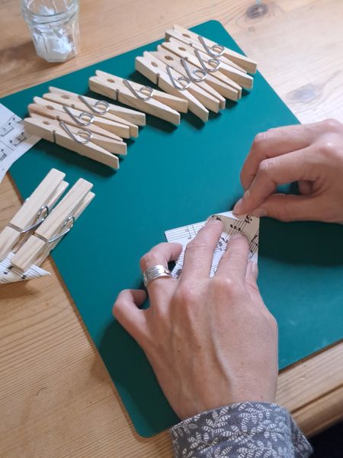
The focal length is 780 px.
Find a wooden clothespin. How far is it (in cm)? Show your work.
Location: (78, 117)
Opposite edges: (29, 104), (129, 132)
Span in the image = sqrt((129 - 29)^2 + (132 - 104)^2) = 104 px
True span ≈ 7.6 cm
Distance from the camera = focal length * true span / span in the image = 780 * 7.6 / 104 = 57.0 cm
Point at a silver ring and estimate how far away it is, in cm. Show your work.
Location: (155, 273)
Opposite edges: (143, 278), (168, 269)
Span in the image = sqrt((168 - 143)^2 + (278 - 269)^2) = 27 px
True span ≈ 1.7 cm
Distance from the camera = focal length * true span / span in the image = 780 * 1.7 / 27 = 49.1 cm
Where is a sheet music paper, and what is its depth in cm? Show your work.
Location: (228, 231)
Opposite edges: (168, 241), (258, 228)
Span in the image = sqrt((258 - 168)^2 + (241 - 228)^2) = 91 px
True span ≈ 6.2 cm
Distance from the camera = focal length * true span / span in the image = 780 * 6.2 / 91 = 53.1 cm
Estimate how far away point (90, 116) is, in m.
0.58
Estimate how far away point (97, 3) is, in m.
0.65
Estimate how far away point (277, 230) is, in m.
0.54
